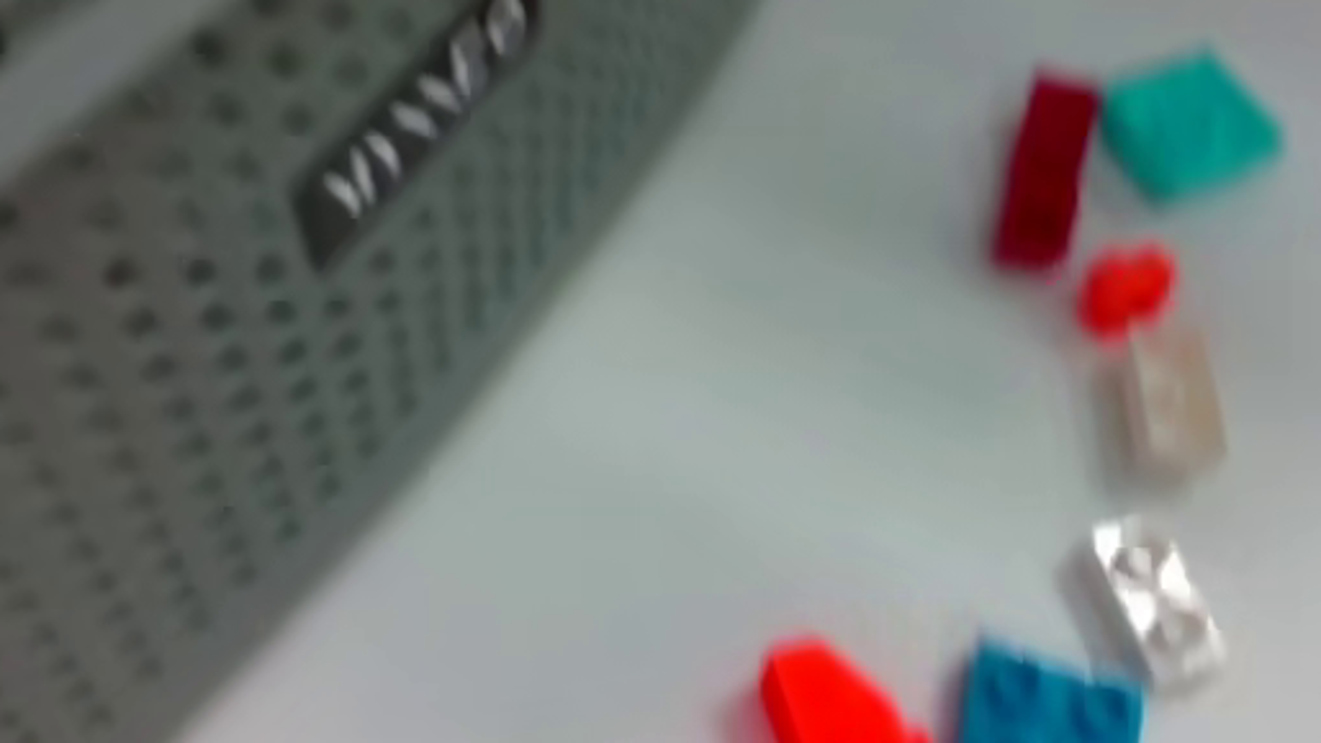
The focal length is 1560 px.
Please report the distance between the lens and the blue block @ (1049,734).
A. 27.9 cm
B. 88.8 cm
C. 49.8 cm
A
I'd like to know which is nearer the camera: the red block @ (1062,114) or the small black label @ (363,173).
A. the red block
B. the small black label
B
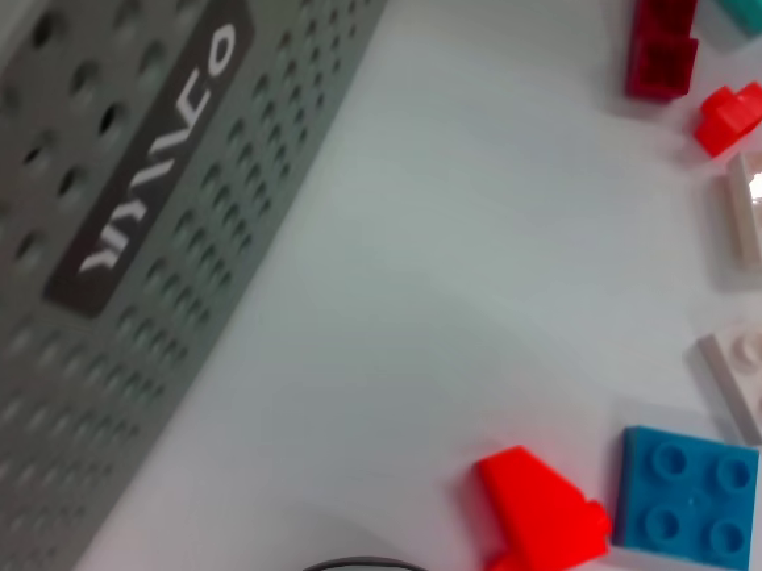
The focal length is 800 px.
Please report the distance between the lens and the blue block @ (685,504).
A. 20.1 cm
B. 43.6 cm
A
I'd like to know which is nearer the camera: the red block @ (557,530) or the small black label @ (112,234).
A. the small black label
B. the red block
A
